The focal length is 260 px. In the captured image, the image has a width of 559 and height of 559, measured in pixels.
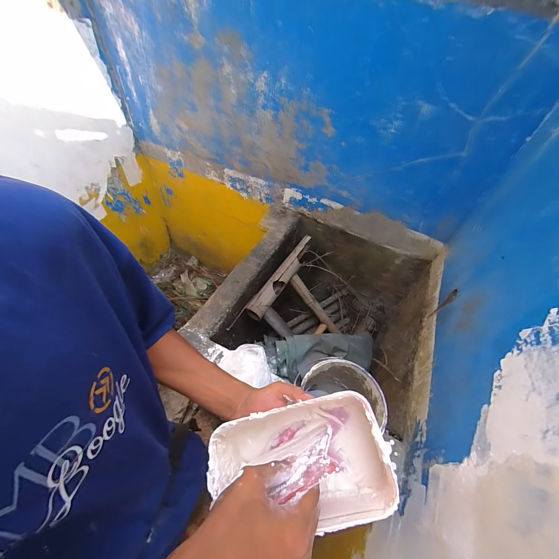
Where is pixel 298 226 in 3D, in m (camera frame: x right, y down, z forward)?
(0.097, -0.272, 1.329)

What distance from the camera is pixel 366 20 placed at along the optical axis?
753 millimetres

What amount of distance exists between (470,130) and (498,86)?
4.42 inches

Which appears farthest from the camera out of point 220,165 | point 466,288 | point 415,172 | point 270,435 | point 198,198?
point 198,198

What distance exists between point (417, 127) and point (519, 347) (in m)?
0.744

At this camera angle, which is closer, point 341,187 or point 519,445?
point 519,445

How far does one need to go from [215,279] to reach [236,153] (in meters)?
1.016

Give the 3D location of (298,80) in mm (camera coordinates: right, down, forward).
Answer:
(67, -690, 902)

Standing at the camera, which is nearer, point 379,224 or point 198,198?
point 379,224

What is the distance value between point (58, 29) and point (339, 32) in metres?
1.159

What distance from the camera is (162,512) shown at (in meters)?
0.405

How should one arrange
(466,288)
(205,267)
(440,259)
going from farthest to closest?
(205,267), (440,259), (466,288)

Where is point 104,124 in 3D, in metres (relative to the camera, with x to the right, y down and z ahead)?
(-0.822, -0.726, 1.222)

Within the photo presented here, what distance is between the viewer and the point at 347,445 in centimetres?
31.9

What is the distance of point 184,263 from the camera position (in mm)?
2078

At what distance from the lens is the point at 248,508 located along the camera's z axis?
0.676ft

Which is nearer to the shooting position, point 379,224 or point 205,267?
point 379,224

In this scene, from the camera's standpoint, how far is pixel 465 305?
71.1cm

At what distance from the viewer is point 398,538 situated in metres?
0.548

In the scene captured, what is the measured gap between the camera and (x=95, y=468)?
253 millimetres

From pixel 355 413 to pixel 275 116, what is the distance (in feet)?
3.595

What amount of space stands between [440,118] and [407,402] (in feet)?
2.883

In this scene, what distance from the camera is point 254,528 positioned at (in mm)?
195
